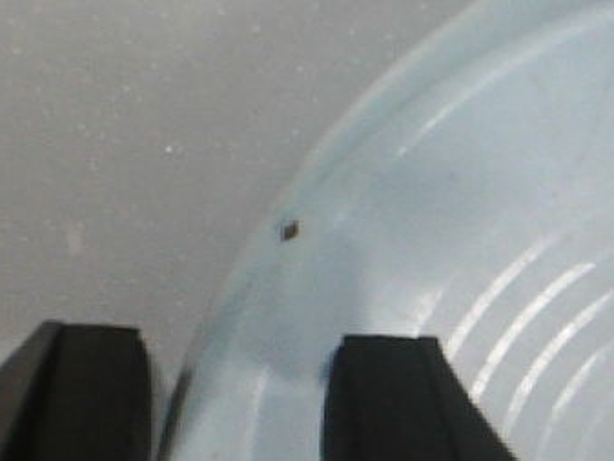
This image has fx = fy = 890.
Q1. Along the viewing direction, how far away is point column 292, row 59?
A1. 5.2in

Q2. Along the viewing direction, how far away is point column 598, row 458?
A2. 5.9in

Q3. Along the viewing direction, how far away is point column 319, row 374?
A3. 5.3in

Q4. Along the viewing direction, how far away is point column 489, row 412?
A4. 5.7in

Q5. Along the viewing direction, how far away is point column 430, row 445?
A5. 3.7in

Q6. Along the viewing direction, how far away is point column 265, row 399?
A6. 5.2in

